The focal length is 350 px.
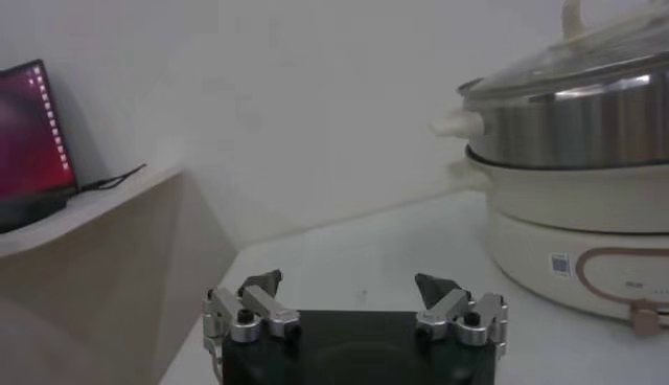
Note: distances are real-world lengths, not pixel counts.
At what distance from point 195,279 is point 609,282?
71.6 cm

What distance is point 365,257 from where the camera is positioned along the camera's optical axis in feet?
1.74

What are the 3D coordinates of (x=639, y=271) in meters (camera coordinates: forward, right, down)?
(0.263, 0.234, 0.060)

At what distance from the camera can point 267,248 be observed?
0.67 m

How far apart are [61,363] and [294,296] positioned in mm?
725

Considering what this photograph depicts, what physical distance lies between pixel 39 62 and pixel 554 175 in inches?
31.70

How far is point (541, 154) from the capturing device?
27.9 centimetres

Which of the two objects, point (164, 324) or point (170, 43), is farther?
point (164, 324)

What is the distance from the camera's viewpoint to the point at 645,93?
0.719ft

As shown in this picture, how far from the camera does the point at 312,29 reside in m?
0.59

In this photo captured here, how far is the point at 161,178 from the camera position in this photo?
0.60 metres

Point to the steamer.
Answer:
[585, 178]

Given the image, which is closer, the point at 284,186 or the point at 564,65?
the point at 564,65

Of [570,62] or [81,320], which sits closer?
[570,62]

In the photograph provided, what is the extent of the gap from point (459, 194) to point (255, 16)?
0.48 meters

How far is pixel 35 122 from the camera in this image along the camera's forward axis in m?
0.61

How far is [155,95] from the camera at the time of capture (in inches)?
25.04

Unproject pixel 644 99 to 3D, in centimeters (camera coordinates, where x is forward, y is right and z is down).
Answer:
(22.1, 20.0, -6.1)
